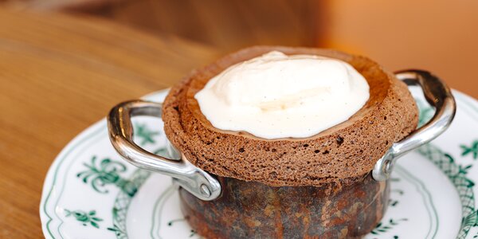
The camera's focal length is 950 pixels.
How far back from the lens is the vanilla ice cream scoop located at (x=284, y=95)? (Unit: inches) 16.9
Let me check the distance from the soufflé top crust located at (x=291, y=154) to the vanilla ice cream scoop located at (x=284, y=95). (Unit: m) 0.034
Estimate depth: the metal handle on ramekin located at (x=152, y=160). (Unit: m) 0.426
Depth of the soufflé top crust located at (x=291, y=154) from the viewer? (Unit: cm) 40.7
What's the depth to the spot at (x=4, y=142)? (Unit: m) 0.549
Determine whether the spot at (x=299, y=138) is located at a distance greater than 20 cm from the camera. yep
